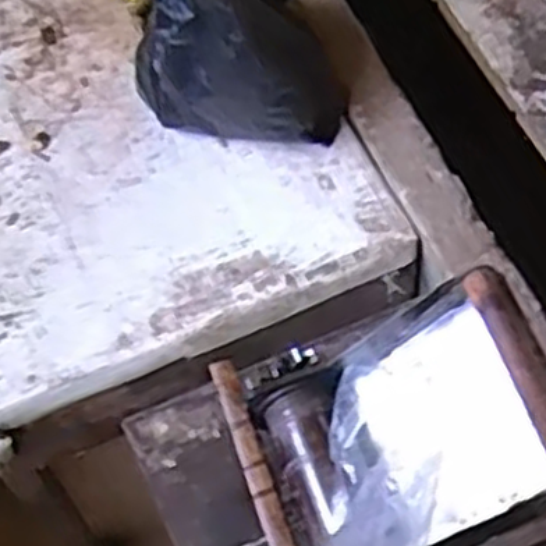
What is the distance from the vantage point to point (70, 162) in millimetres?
1225

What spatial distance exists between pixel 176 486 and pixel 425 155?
0.502 metres

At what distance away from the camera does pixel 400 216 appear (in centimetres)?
113.0

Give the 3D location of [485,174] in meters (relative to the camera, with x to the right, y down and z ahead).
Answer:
(0.275, -0.127, 1.238)

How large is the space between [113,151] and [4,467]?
395 millimetres

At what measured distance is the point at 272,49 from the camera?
3.565 ft

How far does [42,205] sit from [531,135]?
58.9 cm

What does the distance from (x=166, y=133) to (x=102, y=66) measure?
157 mm

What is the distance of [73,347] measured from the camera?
107.3 cm

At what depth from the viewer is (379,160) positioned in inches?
46.78

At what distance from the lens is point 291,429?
0.729 metres

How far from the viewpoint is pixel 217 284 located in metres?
1.106

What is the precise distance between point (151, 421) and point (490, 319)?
0.453 metres

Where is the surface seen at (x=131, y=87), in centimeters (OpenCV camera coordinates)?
(-17.6, -23.5, 127.3)

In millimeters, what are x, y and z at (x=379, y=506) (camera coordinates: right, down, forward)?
(70, 154, 632)

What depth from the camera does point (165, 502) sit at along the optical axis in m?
0.962

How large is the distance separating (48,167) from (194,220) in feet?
0.651

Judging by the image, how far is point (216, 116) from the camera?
3.870 ft
